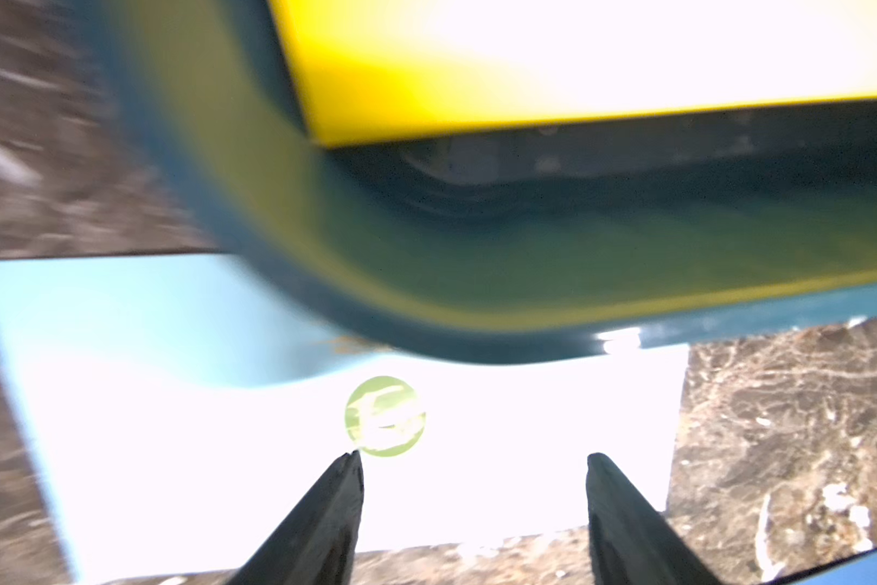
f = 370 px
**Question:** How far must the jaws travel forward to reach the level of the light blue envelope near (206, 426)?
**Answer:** 22 mm

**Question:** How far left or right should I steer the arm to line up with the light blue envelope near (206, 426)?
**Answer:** left: 85 mm

